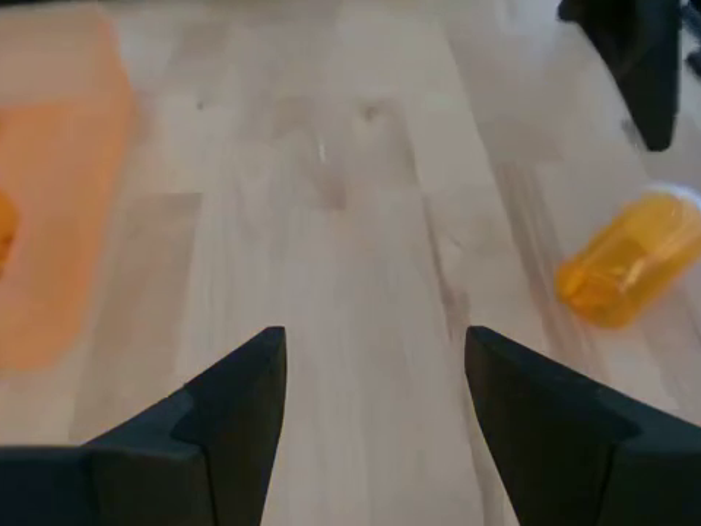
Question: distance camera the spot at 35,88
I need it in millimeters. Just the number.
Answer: 364

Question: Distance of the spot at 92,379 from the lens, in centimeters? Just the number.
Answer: 23.4

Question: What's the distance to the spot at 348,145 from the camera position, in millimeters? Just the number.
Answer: 325

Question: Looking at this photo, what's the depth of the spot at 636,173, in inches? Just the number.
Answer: 11.7

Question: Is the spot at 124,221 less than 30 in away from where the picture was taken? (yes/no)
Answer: yes

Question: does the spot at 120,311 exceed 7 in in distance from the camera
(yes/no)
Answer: yes

